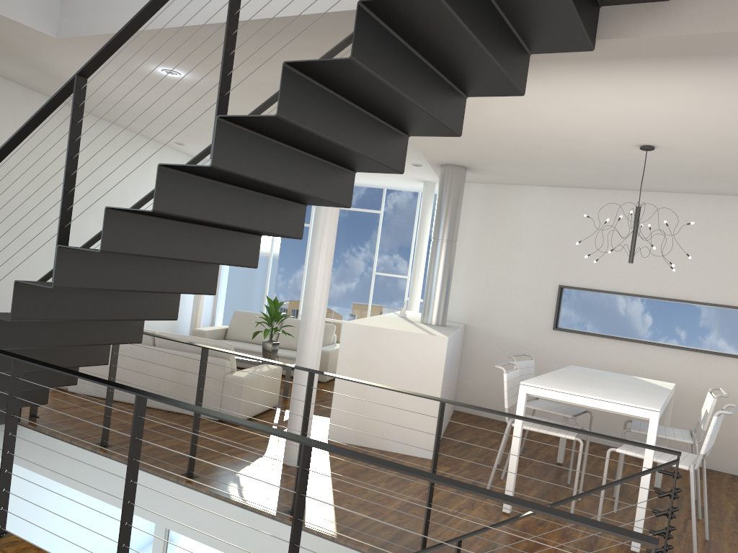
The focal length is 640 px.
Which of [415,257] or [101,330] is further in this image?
[415,257]

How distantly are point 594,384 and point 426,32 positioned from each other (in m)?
2.48

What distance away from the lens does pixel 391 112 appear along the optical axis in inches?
95.4

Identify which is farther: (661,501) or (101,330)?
(661,501)

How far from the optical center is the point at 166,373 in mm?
4732

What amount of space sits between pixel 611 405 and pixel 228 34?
2.49 meters

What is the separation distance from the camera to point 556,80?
2931mm

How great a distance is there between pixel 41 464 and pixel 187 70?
269 cm

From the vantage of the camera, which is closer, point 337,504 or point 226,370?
point 337,504

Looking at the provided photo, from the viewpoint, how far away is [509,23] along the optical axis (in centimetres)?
227

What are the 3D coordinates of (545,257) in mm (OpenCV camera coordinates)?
(1602, -326, 5809)

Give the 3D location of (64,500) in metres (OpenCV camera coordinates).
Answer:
(-3.14, 2.14, 6.60)

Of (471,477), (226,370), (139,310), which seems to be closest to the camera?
(139,310)

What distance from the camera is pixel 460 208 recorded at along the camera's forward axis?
5406 millimetres

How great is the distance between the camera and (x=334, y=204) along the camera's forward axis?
2819mm

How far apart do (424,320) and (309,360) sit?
5.97 feet

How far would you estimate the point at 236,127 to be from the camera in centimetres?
219

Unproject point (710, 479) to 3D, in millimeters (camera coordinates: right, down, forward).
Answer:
(2565, 1402, 4792)

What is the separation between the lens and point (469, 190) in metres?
6.18

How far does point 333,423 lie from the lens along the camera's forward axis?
4.51 meters

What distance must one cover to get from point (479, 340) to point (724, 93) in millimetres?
3563

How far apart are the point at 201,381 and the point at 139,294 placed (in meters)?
0.58

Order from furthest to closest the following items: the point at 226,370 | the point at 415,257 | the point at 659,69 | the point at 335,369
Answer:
1. the point at 415,257
2. the point at 335,369
3. the point at 226,370
4. the point at 659,69
